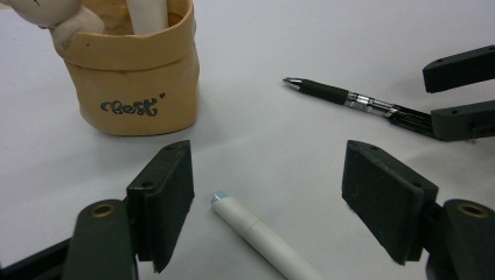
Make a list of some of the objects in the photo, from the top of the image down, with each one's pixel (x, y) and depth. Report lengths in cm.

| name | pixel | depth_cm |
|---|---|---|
| white pen | [147, 16] | 15.1 |
| brown pen holder | [126, 83] | 13.9 |
| black pen | [399, 116] | 19.7 |
| white pen | [269, 244] | 12.9 |

